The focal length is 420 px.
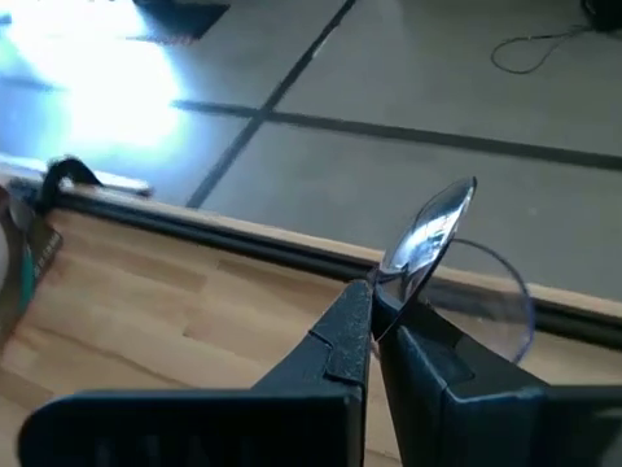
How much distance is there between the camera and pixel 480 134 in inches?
65.48

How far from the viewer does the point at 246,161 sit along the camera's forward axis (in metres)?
1.889

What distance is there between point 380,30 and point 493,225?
1.465m

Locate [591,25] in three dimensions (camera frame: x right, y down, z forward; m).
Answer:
(1.357, -1.007, 1.916)

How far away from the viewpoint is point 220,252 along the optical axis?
0.465 metres

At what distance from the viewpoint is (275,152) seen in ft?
6.177

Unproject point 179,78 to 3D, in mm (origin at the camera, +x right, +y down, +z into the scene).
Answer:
(-757, -898, 2487)

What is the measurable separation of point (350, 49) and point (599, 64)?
1203 millimetres

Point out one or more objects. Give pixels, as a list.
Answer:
- shiny spoon (438, 223)
- clear glass (494, 308)

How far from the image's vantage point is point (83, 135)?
234.1cm

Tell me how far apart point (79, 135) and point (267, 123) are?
1.090 metres

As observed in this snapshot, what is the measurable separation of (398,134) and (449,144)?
22.3 centimetres

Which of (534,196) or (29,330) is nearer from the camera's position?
(29,330)

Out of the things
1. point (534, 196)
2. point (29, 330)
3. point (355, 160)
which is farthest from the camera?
point (355, 160)

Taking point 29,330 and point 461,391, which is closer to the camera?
point 461,391

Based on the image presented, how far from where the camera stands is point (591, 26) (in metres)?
1.913

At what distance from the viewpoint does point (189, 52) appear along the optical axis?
2666mm

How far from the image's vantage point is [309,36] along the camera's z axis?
2.454 m
